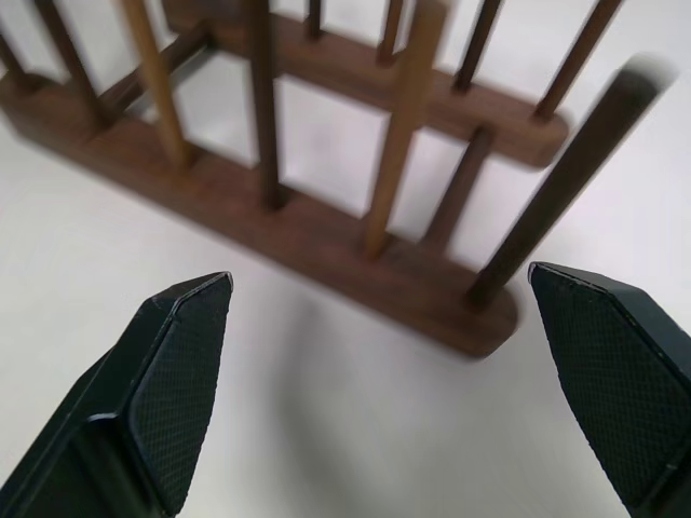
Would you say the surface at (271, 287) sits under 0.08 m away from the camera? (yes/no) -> No.
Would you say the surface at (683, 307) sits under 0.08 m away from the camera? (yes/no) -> No.
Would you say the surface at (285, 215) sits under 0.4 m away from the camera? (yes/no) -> Yes.
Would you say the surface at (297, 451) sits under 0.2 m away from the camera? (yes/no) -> Yes.
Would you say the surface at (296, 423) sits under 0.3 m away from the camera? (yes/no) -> Yes.
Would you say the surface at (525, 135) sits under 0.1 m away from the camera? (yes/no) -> No.
